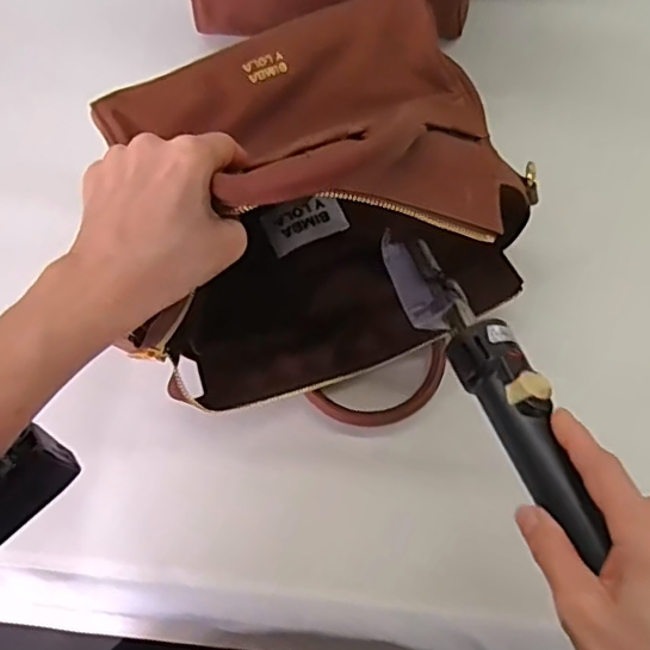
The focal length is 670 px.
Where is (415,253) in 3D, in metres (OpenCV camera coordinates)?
(0.059, -0.047, 0.436)

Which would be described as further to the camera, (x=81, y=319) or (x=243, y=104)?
(x=243, y=104)

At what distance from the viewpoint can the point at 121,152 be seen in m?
0.313

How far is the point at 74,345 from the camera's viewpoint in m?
0.283

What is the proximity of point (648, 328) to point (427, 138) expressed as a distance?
0.232 metres

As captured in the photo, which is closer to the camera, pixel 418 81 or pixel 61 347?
pixel 61 347

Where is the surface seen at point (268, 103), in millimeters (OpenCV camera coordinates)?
(-38, -149, 439)

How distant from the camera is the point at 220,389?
43.5cm

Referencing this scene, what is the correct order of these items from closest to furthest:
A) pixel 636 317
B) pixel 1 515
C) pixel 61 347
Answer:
pixel 61 347 → pixel 1 515 → pixel 636 317

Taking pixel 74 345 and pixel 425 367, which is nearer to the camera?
pixel 74 345

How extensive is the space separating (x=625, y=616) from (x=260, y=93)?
35.6cm

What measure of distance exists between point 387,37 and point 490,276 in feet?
0.580

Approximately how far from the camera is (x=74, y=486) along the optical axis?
1.479 feet

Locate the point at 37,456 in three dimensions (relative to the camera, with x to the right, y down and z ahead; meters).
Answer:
(-0.135, 0.061, 0.316)

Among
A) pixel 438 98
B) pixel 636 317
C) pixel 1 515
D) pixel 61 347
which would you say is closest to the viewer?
pixel 61 347

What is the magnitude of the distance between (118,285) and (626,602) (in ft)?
0.810

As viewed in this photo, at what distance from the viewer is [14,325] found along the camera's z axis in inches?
11.29

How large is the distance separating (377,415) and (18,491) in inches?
8.91

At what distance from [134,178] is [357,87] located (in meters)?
0.199

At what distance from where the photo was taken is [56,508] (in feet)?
1.463

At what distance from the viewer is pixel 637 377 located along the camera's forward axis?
47.9 cm

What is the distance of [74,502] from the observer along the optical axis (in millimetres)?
450

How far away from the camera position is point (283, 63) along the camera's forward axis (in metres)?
0.437
